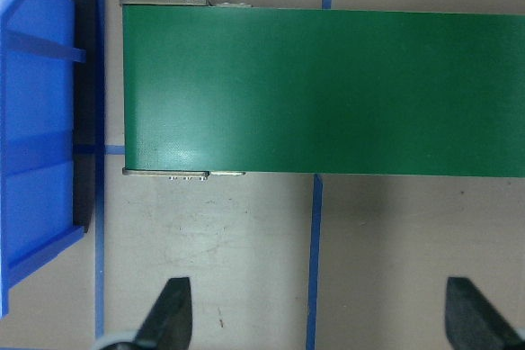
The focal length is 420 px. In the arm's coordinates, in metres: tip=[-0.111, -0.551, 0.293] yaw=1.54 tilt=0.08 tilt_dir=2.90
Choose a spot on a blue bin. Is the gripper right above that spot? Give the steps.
Blue bin: pixel (39, 55)
Where the gripper would land: (299, 176)
Offset right in the image ≈ -0.227 m
Offset up in the image ≈ 0.123 m
Image right, in the arm's axes = (cos(yaw), sin(yaw)) = (cos(1.54), sin(1.54)) = (0.031, 1.000)
Image up, in the arm's axes = (-sin(yaw), cos(yaw)) = (-1.000, 0.031)
Move = offset right × image right + offset up × image up = -0.227 × (0.031, 1.000) + 0.123 × (-1.000, 0.031) = (-0.130, -0.223) m
New position = tip + move = (-0.111, -0.551) + (-0.130, -0.223) = (-0.241, -0.774) m
Length of the move = √((-0.130)² + (-0.223)²) = 0.258 m
Lined up (within 0.02 m)? 0.258 ≥ 0.02, so no
